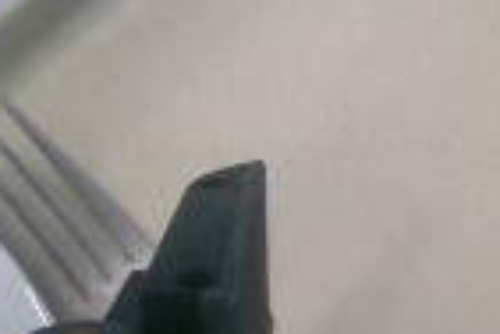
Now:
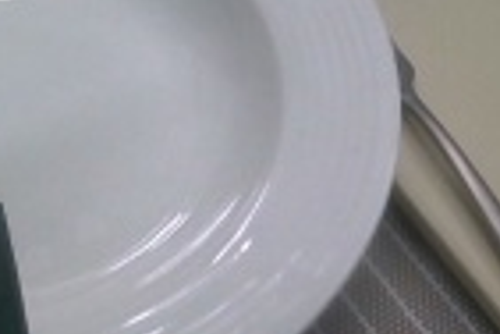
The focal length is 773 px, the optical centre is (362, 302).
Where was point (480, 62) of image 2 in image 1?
[322, 247]
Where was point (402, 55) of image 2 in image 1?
hidden
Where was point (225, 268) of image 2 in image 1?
out of view
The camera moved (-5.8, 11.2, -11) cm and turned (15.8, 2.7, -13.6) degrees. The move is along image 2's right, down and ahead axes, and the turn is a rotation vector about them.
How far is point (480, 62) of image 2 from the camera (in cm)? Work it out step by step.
Match in image 1: (322, 247)
Lens distortion: small
Without the rotation = (322, 247) rotated by (-15.8, -2.7, 13.6) degrees = (273, 448)
Disparity in y = 448 - 62 = 386 px
Pixels from centre = 448 - 302 = 146 px
Depth = (focal length * move down - pixels from centre * move ahead) / disparity = (773 * 11.2 - 146 * (-11)) / 386 = (8657.6 - (-1606)) / 386 = 10263.6 / 386 = 26.6 cm
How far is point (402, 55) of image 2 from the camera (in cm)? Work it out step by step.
Match in image 1: hidden, so can't triangulate
Depth ≈ 25.7 cm
